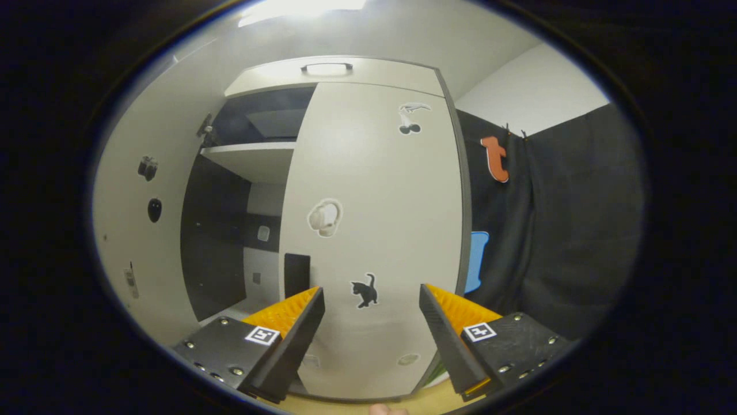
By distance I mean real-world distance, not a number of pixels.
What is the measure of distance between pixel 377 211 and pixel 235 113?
45.8 cm

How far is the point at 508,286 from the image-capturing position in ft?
2.189

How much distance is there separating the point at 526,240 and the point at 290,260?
1.043 metres

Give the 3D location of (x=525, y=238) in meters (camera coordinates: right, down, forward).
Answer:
(0.812, 0.160, 0.689)

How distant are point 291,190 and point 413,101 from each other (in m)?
0.266

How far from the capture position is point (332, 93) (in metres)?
0.253

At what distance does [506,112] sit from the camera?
1.005 meters

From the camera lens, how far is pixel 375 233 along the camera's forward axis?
22.8 centimetres

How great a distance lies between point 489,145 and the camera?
2.318 feet

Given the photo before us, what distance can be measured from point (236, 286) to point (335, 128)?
0.559 meters

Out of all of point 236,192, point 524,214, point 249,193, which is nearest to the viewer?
point 236,192

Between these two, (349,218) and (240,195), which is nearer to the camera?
(349,218)

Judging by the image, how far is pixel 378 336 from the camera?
0.211m

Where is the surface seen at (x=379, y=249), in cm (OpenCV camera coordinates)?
(1.3, 5.4, 22.6)

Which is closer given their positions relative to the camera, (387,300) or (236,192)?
(387,300)

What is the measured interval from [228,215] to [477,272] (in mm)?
934

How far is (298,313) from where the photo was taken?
10.0 centimetres

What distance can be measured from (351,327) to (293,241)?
156 millimetres

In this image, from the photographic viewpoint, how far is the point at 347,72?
27.6cm

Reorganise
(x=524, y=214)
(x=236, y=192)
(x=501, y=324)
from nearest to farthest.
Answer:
(x=501, y=324)
(x=236, y=192)
(x=524, y=214)

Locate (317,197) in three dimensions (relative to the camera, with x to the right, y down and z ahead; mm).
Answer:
(-64, -20, 222)

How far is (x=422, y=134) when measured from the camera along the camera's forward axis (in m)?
0.258

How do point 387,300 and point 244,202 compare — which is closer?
point 387,300
